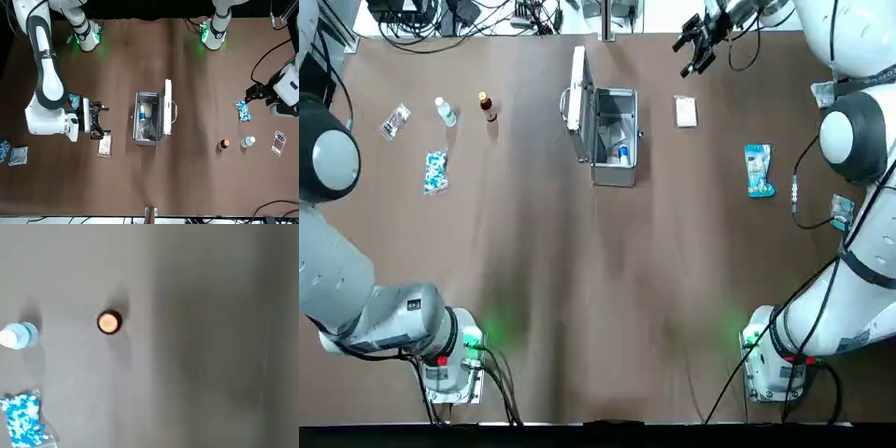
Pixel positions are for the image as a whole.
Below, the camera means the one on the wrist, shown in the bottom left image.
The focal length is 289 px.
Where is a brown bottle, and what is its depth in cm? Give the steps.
Position in the image: (109, 321)
Opposite edges: (100, 313), (118, 330)
Span in pixels = sqrt((118 - 100)^2 + (330 - 313)^2) = 25 px
True span ≈ 4.2 cm
Depth = focal length * true span / span in pixels = 289 * 4.2 / 25 = 48.6 cm
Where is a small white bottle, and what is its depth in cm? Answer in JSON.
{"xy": [17, 335], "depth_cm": 49.1}
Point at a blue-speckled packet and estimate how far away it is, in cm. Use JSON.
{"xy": [23, 419], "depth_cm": 59.5}
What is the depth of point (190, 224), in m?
0.541
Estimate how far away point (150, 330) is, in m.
0.576
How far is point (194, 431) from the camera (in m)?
0.618
